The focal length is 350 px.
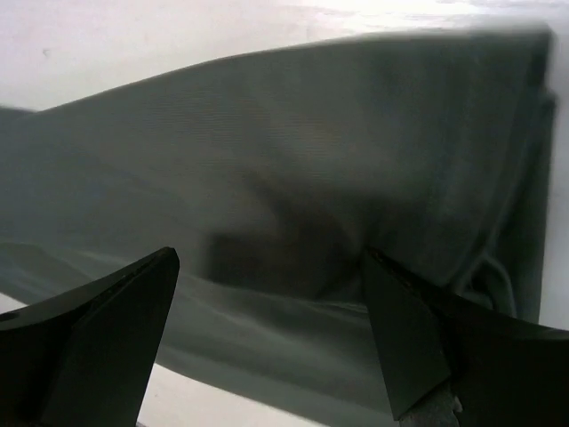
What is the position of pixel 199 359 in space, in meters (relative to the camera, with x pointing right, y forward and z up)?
(-0.059, 0.240, -0.098)

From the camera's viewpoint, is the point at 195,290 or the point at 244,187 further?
the point at 195,290

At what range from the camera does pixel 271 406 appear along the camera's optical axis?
0.227 metres

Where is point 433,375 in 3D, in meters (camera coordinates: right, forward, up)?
(0.036, 0.082, -0.038)

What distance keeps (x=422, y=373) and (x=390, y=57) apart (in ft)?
0.312

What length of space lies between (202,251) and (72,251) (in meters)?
0.130

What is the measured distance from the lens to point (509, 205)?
11.4 cm

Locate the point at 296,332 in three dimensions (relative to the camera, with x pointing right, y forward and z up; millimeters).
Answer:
(6, 184, -60)

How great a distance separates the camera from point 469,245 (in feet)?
0.407

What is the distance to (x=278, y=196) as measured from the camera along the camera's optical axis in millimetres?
154

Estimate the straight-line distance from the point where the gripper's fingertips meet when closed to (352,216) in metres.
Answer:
0.039

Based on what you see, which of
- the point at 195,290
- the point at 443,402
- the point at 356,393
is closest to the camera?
the point at 443,402

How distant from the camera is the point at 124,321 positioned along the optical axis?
10.1cm

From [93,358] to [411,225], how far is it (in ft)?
0.366

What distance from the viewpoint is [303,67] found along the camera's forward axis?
4.97 inches

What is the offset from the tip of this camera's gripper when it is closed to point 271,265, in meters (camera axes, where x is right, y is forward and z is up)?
(0.000, 0.023, -0.007)

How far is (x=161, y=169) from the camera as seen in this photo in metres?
0.180

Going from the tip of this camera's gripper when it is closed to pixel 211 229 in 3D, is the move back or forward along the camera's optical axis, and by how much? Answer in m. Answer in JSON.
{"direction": "forward", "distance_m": 0.032}

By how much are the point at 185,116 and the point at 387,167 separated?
0.305 feet

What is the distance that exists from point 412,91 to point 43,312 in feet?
0.398

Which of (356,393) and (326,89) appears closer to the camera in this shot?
(326,89)

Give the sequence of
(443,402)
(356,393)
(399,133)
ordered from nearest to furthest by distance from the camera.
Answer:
1. (443,402)
2. (399,133)
3. (356,393)

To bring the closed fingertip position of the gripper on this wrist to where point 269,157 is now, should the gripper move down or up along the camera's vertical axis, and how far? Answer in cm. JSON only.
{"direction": "up", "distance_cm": 4.2}

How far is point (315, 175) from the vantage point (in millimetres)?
142

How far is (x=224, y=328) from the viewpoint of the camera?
211 mm

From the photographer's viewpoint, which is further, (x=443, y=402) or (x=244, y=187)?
(x=244, y=187)

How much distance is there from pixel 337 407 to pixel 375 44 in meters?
0.186
